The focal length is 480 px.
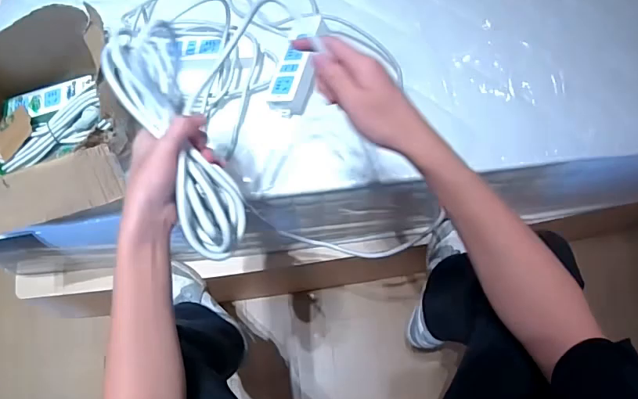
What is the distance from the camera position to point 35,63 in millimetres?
721

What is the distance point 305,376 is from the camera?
3.326ft

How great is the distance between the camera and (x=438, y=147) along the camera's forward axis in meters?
0.394

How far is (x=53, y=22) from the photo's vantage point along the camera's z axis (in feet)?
2.389

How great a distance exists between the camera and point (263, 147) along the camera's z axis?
71.9 centimetres

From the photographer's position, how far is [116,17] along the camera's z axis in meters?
0.803

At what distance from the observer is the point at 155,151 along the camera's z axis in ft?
1.311

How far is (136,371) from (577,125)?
0.763m

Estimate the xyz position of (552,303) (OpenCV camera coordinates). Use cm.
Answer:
(19.6, 8.2, 35.8)

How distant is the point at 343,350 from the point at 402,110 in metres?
0.771

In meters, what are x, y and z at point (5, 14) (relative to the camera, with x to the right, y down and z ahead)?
(-0.686, -0.432, 0.861)

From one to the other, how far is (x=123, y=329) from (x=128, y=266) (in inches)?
2.15

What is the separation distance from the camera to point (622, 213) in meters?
0.732

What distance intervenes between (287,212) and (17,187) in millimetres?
405

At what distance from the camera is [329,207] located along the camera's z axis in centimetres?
74.2

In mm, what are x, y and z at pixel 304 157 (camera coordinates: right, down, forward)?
(-21, -62, 717)
